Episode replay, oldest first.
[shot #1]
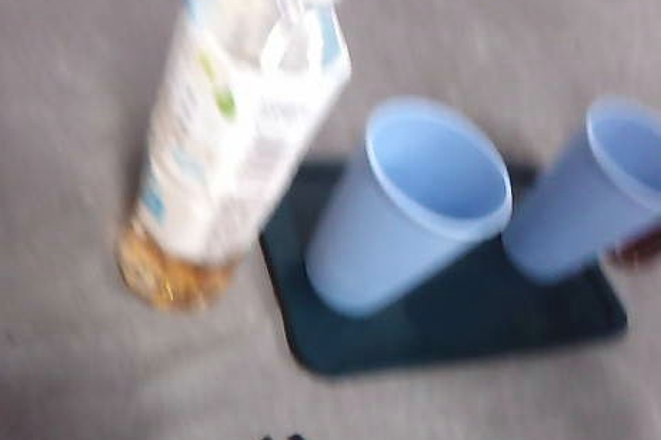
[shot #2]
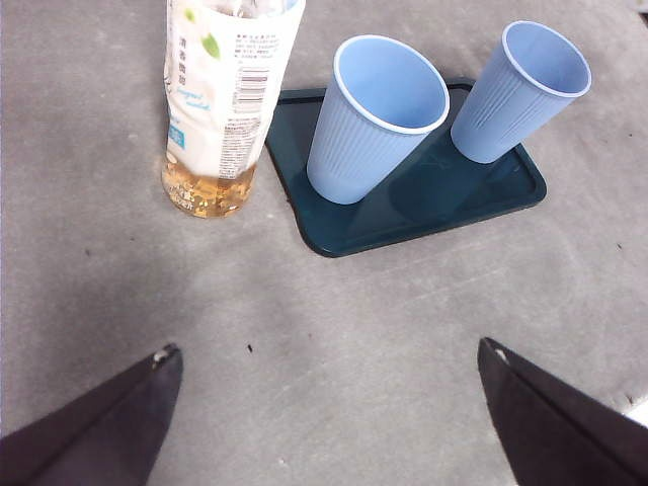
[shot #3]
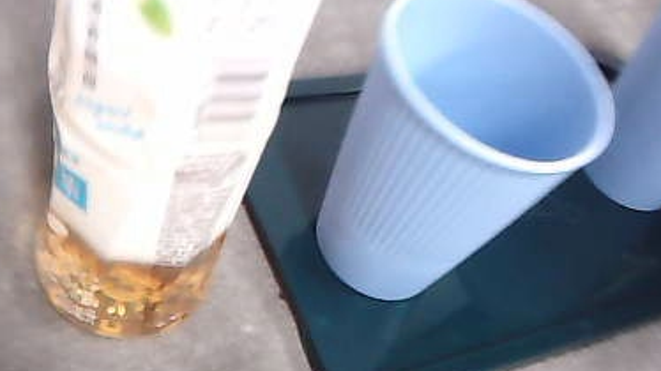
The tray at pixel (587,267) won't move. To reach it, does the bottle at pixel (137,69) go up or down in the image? down
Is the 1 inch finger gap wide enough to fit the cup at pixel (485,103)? no
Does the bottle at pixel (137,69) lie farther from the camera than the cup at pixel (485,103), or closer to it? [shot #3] closer
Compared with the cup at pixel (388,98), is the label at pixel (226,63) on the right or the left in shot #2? left
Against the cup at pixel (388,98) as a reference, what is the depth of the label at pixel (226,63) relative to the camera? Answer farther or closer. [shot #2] closer
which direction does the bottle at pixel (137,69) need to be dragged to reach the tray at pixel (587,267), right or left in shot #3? right
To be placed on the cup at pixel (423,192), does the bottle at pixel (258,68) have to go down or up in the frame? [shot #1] down
